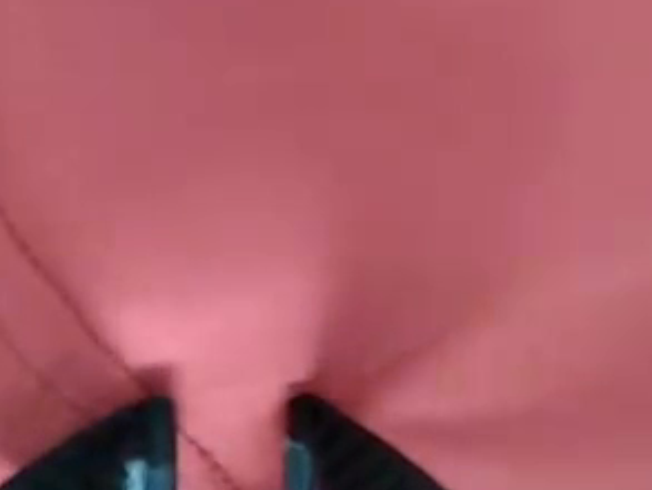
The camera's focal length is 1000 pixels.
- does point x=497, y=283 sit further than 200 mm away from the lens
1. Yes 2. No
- 2
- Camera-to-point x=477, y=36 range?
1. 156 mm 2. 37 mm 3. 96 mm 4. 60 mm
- 3
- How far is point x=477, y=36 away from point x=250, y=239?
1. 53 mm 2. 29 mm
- 2
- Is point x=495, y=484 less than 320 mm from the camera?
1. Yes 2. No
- 1
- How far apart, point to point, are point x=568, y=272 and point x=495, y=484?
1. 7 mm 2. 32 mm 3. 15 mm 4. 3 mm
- 2
